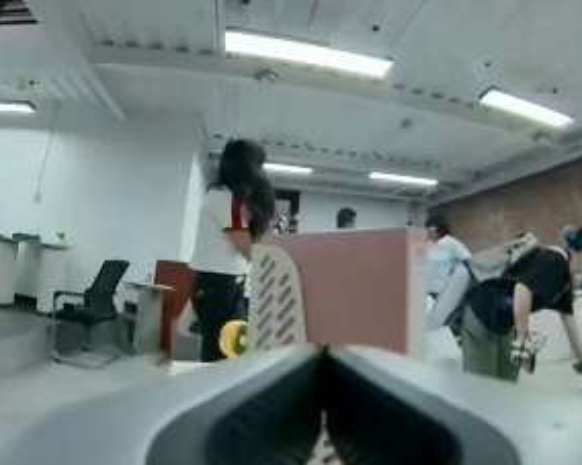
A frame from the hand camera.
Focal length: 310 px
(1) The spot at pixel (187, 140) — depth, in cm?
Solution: Maybe 367.7 centimeters.
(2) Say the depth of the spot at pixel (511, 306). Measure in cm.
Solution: Approximately 127.2 centimeters.
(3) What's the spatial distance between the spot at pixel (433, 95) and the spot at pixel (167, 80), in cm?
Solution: That's roughly 291.9 centimeters.
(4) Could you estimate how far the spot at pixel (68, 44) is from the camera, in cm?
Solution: Close to 204.8 centimeters.
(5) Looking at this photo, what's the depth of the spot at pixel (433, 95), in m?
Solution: Depth: 2.936 meters.
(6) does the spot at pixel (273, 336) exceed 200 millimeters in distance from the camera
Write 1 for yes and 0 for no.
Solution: 1
